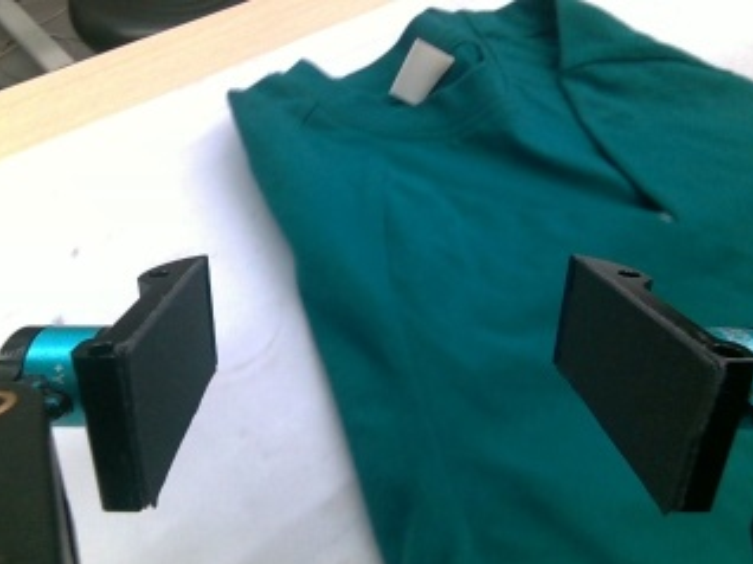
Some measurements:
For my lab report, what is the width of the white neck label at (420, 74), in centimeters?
Approximately 1.9cm.

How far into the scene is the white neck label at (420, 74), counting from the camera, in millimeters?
I'd estimate 239mm.

